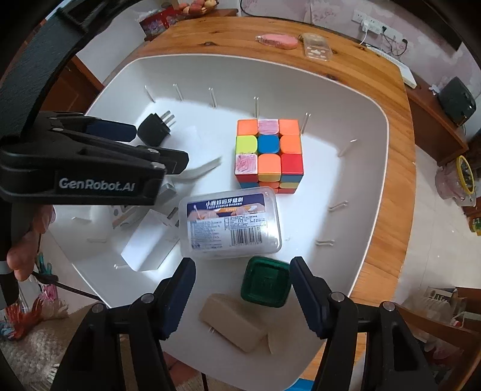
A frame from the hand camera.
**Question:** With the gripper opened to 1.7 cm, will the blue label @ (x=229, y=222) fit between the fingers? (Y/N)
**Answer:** N

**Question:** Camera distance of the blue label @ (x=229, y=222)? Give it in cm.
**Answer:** Roughly 15.0 cm

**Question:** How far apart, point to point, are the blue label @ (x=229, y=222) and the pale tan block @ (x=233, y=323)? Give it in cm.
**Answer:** Roughly 8.2 cm

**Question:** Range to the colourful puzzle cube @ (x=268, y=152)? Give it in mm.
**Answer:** Roughly 137 mm

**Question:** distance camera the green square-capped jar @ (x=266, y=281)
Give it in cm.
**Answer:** Roughly 13.0 cm

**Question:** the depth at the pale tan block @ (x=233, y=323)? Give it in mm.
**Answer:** Roughly 128 mm

